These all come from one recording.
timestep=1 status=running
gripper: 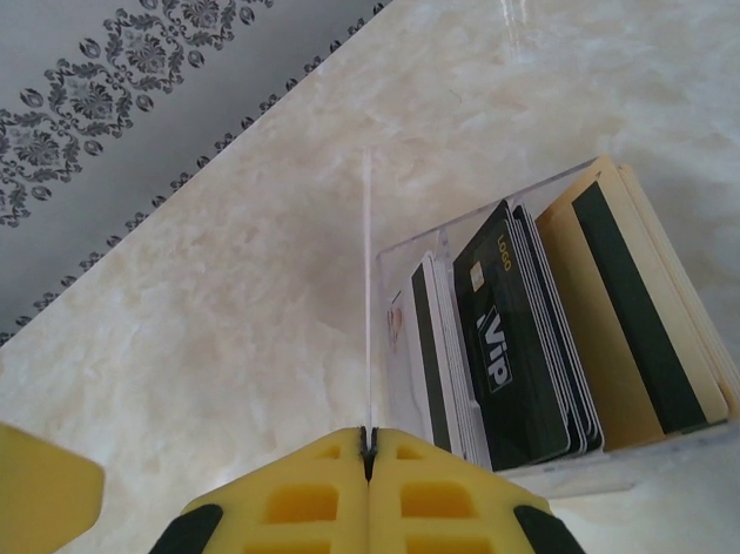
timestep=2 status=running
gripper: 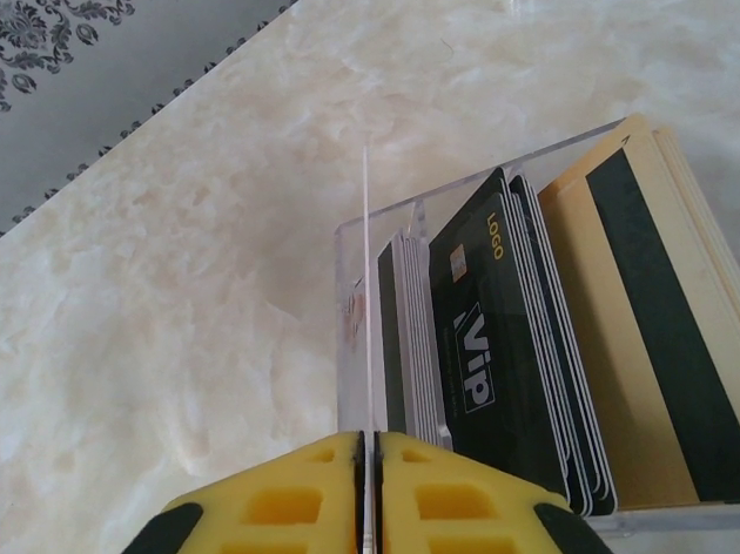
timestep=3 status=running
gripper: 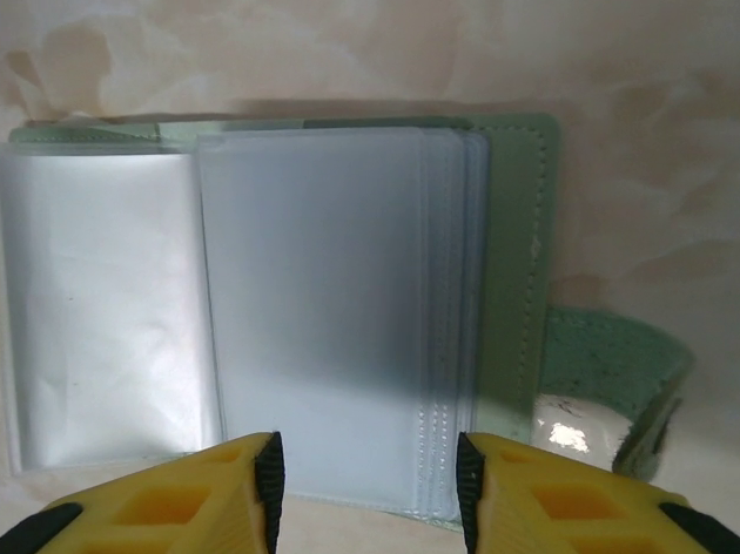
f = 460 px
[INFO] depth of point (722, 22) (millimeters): 86
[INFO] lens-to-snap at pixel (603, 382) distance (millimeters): 105
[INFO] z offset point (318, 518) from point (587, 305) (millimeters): 36
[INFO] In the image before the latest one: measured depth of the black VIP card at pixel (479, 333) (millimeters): 134
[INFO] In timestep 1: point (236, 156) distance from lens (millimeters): 378
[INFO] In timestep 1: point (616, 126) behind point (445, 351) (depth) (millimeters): 75
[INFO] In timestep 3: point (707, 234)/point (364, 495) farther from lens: point (364, 495)
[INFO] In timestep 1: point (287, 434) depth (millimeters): 237
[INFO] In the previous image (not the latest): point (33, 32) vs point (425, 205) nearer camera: point (425, 205)
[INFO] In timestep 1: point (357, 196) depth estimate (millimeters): 301
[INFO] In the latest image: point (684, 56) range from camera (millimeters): 89
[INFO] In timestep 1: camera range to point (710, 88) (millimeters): 237
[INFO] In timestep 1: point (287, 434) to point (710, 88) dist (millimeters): 282
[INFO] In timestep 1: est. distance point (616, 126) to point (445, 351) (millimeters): 169
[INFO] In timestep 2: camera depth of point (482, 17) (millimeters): 267
